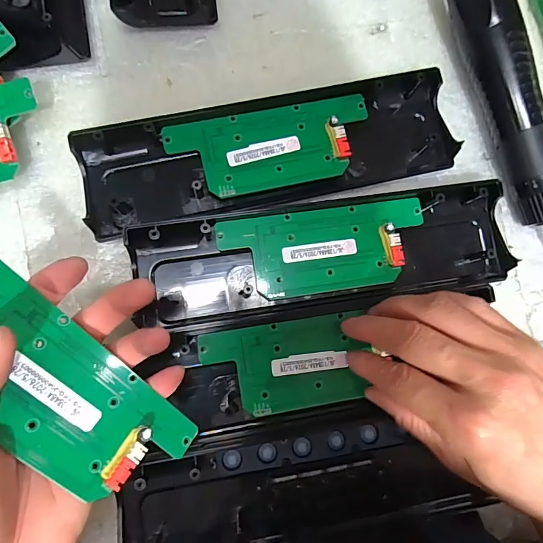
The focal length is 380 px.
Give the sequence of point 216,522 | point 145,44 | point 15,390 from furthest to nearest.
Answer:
point 145,44 → point 216,522 → point 15,390

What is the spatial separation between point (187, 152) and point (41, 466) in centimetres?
18.9

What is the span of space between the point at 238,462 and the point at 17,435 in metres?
0.13

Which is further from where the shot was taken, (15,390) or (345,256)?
(345,256)

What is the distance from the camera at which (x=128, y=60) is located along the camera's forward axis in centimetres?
26.7

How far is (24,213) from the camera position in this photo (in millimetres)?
248

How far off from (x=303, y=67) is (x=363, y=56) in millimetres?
46

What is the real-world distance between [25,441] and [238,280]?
0.14 metres

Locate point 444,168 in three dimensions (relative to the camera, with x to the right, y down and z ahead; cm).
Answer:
(12.4, -7.4, 27.6)

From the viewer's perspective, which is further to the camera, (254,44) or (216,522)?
(254,44)

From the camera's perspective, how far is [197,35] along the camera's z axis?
273mm

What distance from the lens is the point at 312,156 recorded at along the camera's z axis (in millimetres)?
259

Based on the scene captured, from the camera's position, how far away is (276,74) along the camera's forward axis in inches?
10.81

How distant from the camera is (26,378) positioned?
0.17 m

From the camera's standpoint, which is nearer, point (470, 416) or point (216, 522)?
point (470, 416)

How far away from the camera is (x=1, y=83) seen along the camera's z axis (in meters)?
0.23

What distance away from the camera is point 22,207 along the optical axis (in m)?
0.25

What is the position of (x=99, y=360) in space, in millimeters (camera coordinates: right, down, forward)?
(-84, 43, 187)

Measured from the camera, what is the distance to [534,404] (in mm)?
165

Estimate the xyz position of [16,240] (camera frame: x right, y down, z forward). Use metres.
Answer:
(-0.163, -0.020, 0.246)

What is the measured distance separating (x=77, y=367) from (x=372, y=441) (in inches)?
7.07

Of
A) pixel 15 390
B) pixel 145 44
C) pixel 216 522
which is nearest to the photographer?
pixel 15 390

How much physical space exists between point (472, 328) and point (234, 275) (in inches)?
5.53
